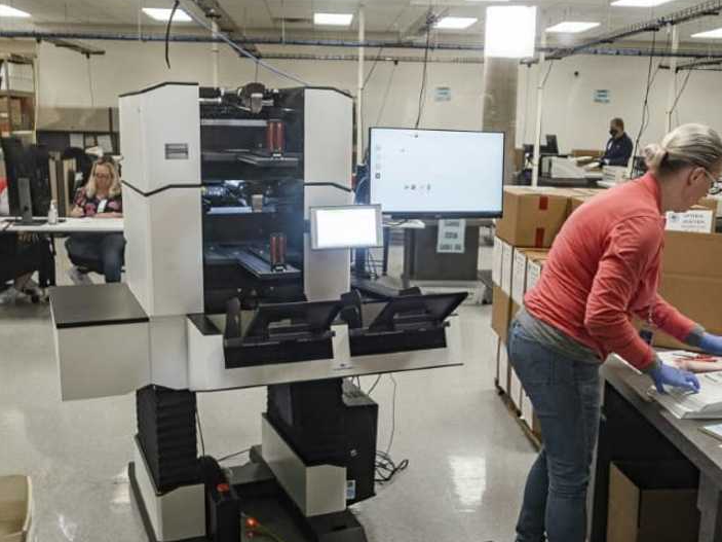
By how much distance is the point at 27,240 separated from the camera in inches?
223

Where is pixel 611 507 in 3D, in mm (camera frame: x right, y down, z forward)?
(778, 733, 2237)

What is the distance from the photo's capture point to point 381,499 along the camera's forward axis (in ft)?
9.11

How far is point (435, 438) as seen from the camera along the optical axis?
3330 mm

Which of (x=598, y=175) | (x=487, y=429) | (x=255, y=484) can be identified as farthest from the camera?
(x=598, y=175)

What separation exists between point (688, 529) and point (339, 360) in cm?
112

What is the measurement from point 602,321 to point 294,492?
1.37 meters

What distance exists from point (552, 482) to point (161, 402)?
1.17 metres

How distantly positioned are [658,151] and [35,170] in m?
4.86

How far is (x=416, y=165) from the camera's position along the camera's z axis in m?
3.10

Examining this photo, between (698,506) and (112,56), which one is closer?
(698,506)

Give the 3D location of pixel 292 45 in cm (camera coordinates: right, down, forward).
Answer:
(-105, -345, 1140)

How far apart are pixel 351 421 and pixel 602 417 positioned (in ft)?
2.66

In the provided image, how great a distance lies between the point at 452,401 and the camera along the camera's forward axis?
149 inches

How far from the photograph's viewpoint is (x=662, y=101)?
12.6m

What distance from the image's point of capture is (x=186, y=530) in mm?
2343

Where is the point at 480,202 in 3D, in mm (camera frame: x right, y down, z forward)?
(519, -298, 3189)

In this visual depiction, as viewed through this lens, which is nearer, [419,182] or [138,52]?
[419,182]

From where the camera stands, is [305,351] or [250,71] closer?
[305,351]

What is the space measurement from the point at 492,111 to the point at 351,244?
22.0ft

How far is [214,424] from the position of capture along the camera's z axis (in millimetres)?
3465

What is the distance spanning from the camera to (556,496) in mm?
2012

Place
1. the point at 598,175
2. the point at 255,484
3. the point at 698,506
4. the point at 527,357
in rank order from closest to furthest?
1. the point at 698,506
2. the point at 527,357
3. the point at 255,484
4. the point at 598,175
